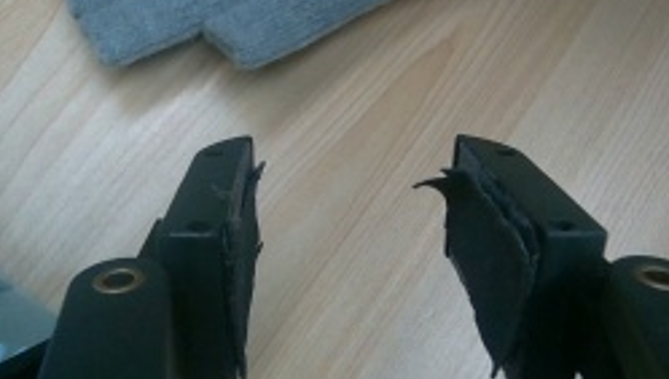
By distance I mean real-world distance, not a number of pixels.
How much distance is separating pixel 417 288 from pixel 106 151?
0.115m

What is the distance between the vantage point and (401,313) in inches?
7.47

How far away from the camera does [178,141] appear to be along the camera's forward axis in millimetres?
201

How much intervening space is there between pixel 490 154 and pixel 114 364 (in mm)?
70

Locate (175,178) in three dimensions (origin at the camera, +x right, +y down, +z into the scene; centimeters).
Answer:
(-5.4, -0.4, 19.6)

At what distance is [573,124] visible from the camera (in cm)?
22.2

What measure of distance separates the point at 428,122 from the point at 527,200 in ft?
0.428

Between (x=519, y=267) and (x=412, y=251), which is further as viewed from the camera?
(x=412, y=251)

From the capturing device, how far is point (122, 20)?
205 mm

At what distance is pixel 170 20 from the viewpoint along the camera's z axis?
205mm

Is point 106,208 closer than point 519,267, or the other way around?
point 519,267

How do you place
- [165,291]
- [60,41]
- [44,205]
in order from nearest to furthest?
[165,291], [44,205], [60,41]

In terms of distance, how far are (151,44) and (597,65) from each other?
0.170 m

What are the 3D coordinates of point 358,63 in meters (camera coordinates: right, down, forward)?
(0.009, -0.047, 0.220)

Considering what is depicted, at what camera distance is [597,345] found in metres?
0.078

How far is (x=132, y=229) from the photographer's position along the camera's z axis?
18.8 cm

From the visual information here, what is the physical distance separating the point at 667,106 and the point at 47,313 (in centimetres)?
23.4

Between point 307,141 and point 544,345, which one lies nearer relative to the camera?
point 544,345

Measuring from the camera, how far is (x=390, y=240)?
198mm

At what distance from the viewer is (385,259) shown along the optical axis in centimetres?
19.5

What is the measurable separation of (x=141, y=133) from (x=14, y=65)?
0.053m

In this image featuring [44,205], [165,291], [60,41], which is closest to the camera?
[165,291]

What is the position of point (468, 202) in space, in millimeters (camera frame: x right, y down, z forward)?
(23, 2, 103)
